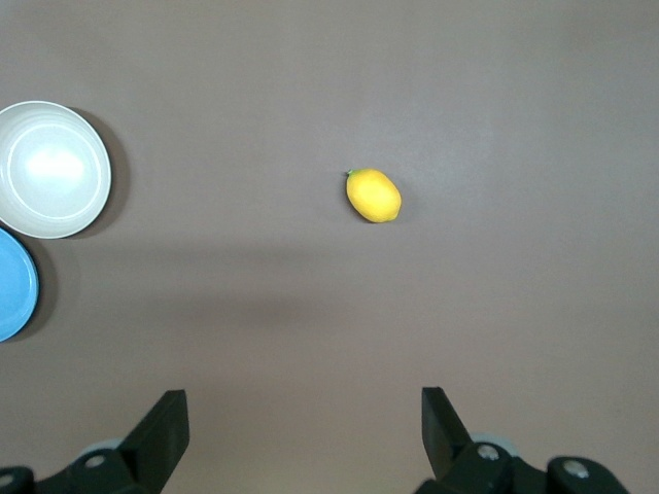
From this photo, how wide is the lemon at (374, 195), in inches?
=> 2.9 inches
Work out how far the lemon at (374, 195) is from the camera's viewpoint. Use inches.
=> Around 21.9 inches.
